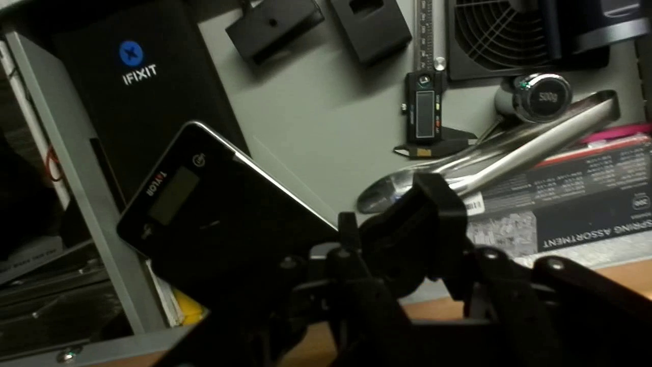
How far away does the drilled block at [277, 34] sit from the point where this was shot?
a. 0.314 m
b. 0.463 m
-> a
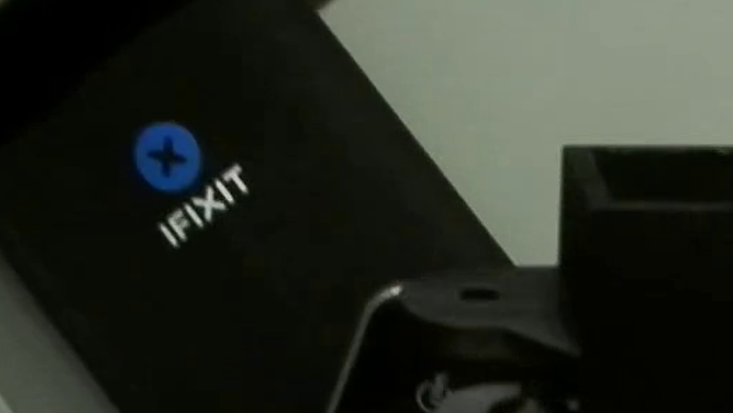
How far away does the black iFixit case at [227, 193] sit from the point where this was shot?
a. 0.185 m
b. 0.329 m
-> b
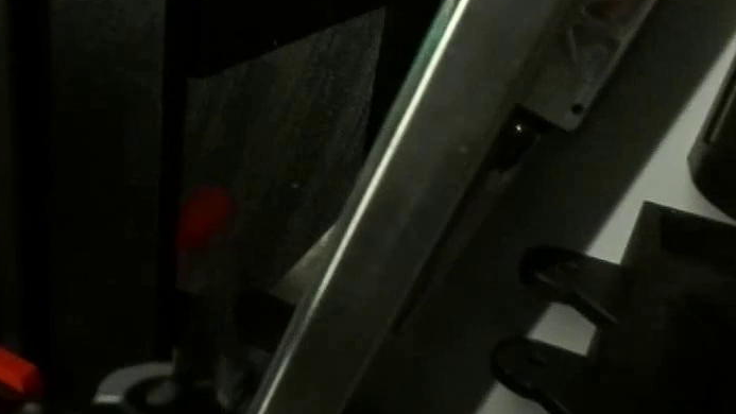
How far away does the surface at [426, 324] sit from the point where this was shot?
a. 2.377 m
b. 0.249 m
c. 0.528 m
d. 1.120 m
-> b
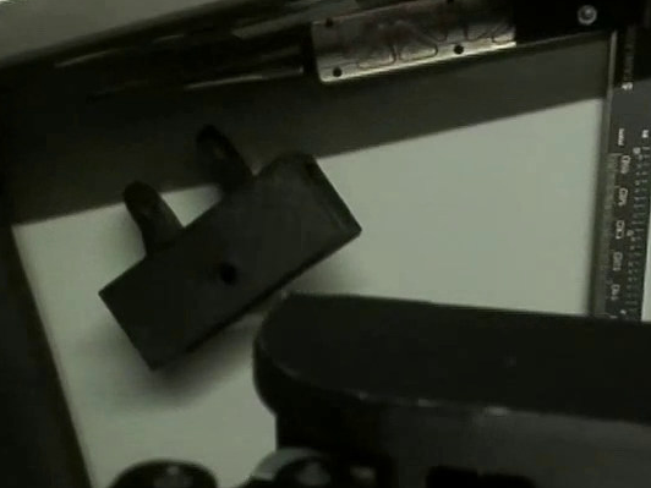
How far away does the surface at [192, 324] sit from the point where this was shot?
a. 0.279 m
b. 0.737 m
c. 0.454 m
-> a
